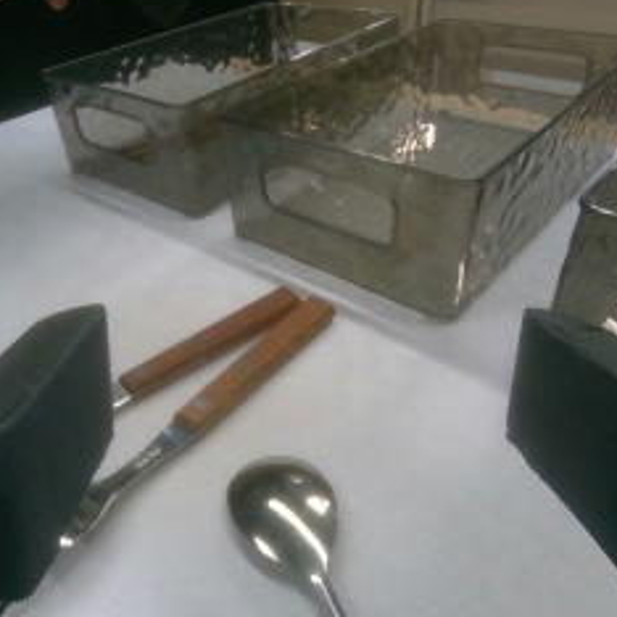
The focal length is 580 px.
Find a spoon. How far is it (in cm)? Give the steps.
Position in the image: (280, 491)
Edges: (248, 540), (332, 536)
Apparent span = √((332 − 248)² + (540 − 536)²) = 84 px
Physical span ≈ 2.9 cm
Distance = focal length × physical span / apparent span = 580 × 2.9 / 84 = 20.0 cm
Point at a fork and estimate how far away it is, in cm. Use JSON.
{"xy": [283, 341], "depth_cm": 26.5}
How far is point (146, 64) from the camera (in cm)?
48.6
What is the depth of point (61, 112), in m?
0.421
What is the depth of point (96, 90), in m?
0.378
